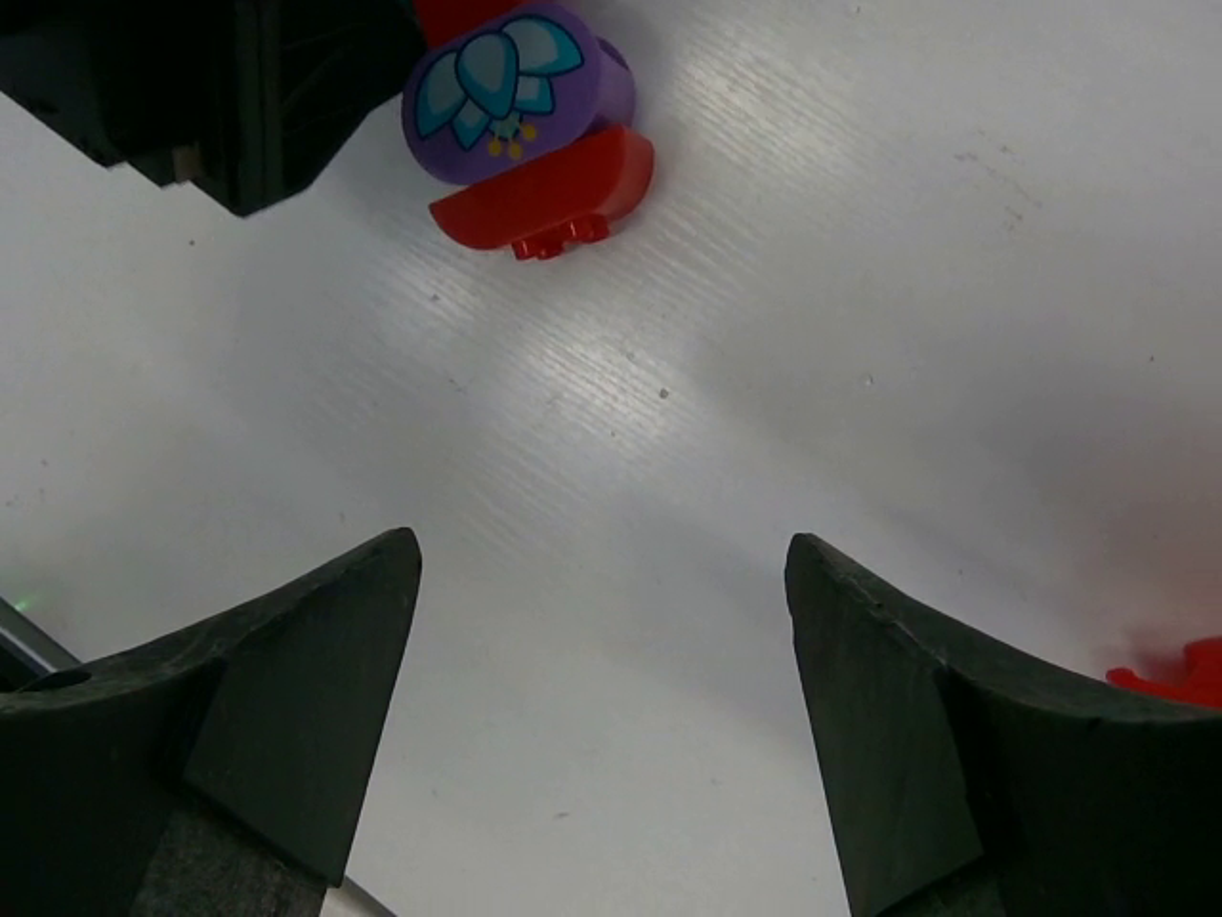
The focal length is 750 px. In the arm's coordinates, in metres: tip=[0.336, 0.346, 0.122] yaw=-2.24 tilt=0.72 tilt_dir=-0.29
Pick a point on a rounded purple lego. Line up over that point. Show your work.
Rounded purple lego: at (527, 85)
Going straight down, the gripper lands at: (707, 448)
Gap right in the picture ≈ -0.042 m
Gap up in the picture ≈ 0.103 m
Picture right, in the arm's axes = (cos(yaw), sin(yaw)) = (cos(-2.24), sin(-2.24)) = (-0.620, -0.784)
Picture up, in the arm's axes = (-sin(yaw), cos(yaw)) = (0.784, -0.620)
Move = gap right · picture right + gap up · picture up = -0.042 · (-0.620, -0.784) + 0.103 · (0.784, -0.620) = (0.107, -0.031) m
New position = tip + move = (0.336, 0.346) + (0.107, -0.031) = (0.443, 0.315) m
Distance to move = √(0.107² + (-0.031)²) = 0.111 m
Lined up before the move (within 0.02 m)? 0.111 ≥ 0.02, so no
